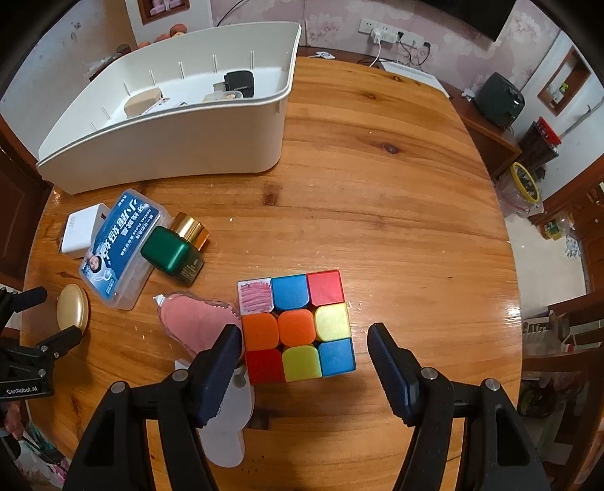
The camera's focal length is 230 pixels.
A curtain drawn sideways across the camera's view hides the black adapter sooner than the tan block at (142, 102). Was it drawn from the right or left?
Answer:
right
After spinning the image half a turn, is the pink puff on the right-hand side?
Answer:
yes
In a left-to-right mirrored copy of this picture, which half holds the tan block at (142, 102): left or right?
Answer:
right
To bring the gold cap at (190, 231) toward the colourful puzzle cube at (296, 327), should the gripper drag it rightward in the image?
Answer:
yes
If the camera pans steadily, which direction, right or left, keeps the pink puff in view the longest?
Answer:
left
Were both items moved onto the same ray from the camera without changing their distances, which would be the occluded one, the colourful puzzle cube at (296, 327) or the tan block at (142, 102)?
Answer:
the tan block
